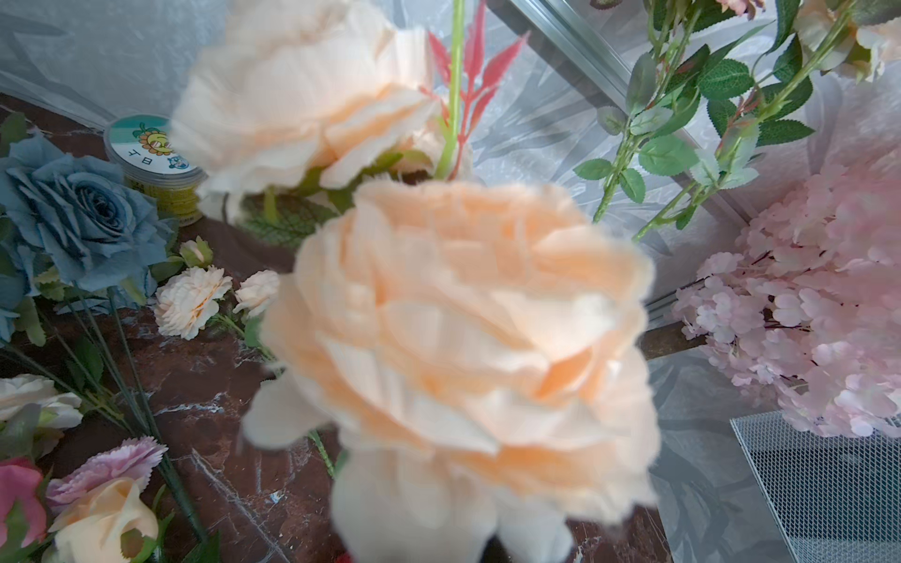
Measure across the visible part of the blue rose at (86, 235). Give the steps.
Real size ≈ 10.2 cm
Edge pixels: (82, 157), (89, 291)
Size in pixels = √((89 - 82)² + (291 - 157)²) = 134 px
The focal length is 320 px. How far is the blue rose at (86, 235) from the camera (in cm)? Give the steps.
Depth = focal length × real size / size in pixels = 320 × 10.2 / 134 = 24.4 cm
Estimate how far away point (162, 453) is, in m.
0.27
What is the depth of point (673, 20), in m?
0.25
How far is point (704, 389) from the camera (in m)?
0.71
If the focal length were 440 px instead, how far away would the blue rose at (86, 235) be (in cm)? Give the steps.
Depth = focal length × real size / size in pixels = 440 × 10.2 / 134 = 33.5 cm
